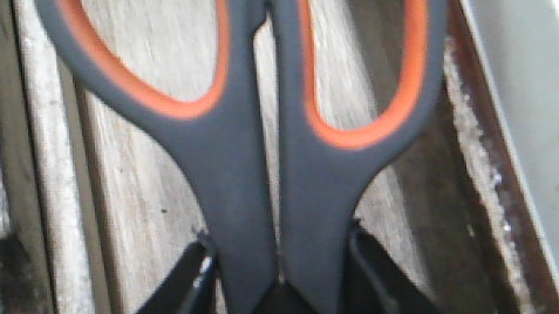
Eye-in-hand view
distance left right from fingers to the scissors seen at x=240, y=197, in inches?
=> 0.3 inches left
distance left right from fingers to the open drawer seen at x=150, y=11, in inches?
=> 1.8 inches left
What distance is the open drawer seen at x=150, y=11 from the camera at, in inches?
=> 8.5 inches
distance camera the scissors seen at x=240, y=197
In inches, please.
=> 4.0 inches
In image space from the wrist cam, does the gripper go up or down toward the open drawer seen at x=150, y=11?
=> up
